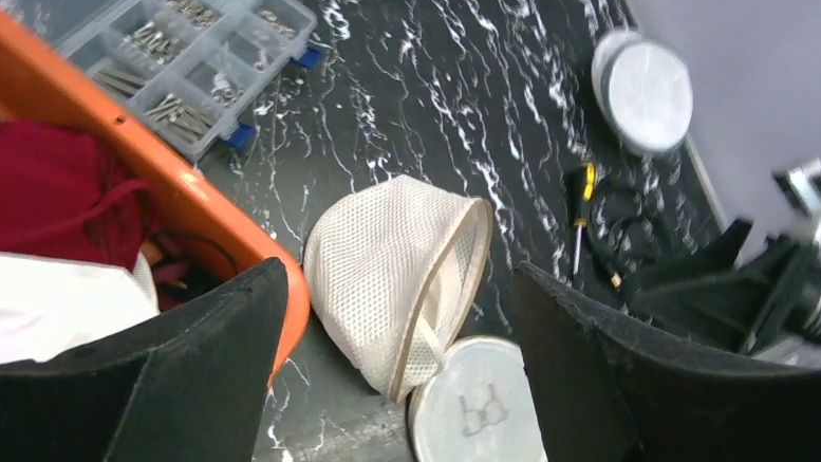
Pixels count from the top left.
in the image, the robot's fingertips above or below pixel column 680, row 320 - Above.
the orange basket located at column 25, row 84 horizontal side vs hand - Left.
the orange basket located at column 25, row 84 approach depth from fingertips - 18.5cm.
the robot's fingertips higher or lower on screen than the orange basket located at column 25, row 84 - Lower.
